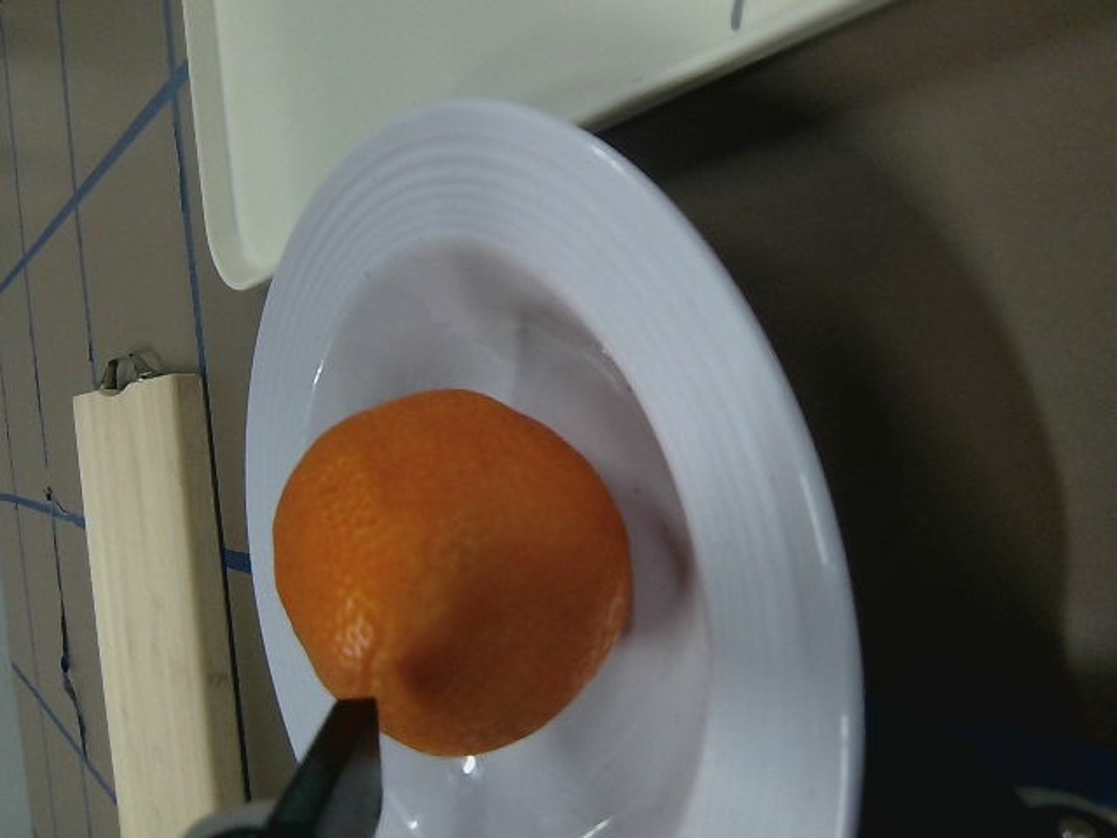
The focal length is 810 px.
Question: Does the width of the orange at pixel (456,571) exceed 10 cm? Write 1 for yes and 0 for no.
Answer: 0

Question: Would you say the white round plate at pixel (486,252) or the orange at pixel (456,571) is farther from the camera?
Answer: white round plate

